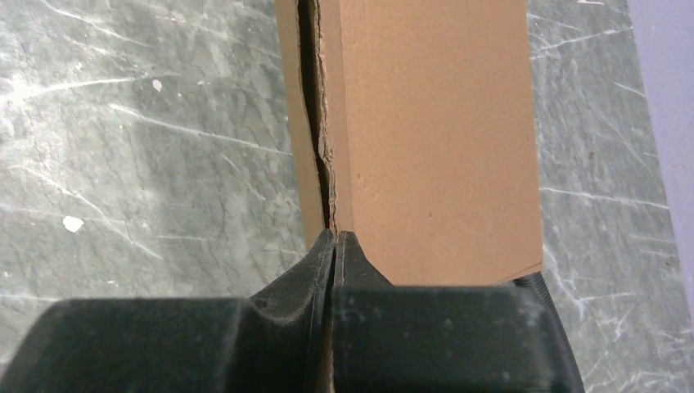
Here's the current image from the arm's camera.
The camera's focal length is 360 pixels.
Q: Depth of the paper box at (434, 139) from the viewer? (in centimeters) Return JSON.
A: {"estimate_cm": 21.8}
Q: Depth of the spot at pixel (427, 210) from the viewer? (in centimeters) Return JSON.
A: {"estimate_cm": 21.4}
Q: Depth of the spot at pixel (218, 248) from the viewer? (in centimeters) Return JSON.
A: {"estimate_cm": 25.5}
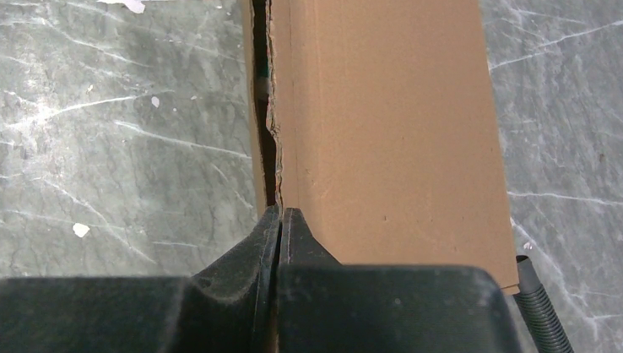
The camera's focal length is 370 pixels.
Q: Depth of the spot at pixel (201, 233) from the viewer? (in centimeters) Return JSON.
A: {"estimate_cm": 27.4}
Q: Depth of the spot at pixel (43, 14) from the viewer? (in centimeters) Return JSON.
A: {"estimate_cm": 26.0}
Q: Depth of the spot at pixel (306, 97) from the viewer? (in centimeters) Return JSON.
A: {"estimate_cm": 20.2}
